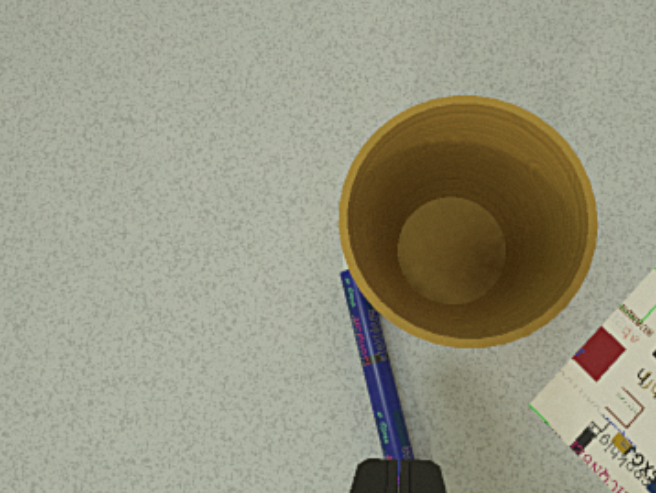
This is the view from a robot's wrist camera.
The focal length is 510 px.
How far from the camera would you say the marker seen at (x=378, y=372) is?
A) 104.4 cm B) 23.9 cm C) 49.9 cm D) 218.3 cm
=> B
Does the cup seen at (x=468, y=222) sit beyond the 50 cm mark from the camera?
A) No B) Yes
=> A
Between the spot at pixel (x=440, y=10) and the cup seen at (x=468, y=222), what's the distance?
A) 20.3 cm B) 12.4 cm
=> B
